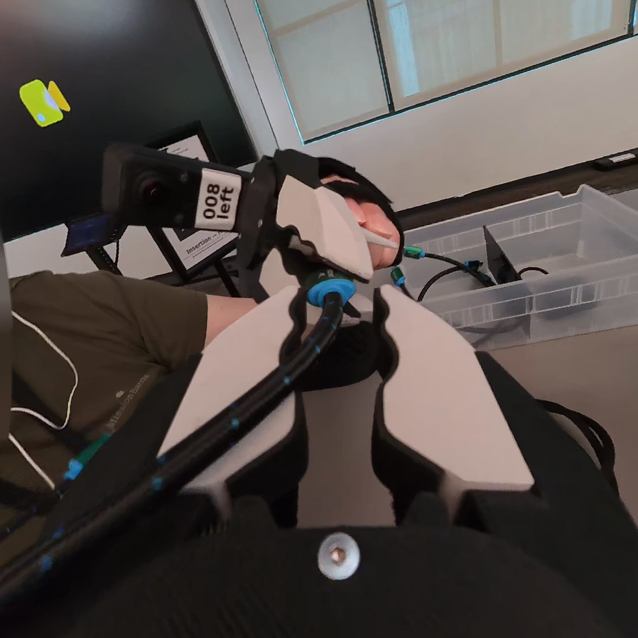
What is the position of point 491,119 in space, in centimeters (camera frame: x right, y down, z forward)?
(125.1, -143.9, 241.6)

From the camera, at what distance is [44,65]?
1320mm

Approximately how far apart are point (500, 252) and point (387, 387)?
1.491 feet

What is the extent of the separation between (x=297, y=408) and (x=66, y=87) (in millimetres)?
1791

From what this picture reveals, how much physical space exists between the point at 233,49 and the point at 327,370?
269.7cm

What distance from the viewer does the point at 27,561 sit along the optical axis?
56 mm

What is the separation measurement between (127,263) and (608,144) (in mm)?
3850

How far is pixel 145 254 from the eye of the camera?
2.973 metres

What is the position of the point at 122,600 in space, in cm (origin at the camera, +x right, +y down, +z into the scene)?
(-2.5, 3.6, 4.9)

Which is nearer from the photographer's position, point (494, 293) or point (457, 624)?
point (457, 624)

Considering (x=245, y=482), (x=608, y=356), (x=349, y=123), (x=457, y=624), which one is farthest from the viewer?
(x=349, y=123)

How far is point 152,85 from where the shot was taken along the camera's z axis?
1.299 metres

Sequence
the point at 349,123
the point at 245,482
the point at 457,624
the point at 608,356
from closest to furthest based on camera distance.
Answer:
the point at 457,624
the point at 245,482
the point at 608,356
the point at 349,123

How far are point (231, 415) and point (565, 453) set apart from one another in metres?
0.067

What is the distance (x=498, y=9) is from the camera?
6.968 ft

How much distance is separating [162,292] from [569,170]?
3.157 m

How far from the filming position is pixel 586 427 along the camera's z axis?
286 mm

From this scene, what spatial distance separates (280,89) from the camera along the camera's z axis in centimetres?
252.7

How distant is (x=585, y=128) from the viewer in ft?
7.703

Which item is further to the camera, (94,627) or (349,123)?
(349,123)

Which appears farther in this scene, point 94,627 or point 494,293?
point 494,293

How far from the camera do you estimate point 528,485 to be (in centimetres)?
6.1

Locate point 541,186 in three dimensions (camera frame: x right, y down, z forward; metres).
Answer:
(1.670, -0.993, 2.495)
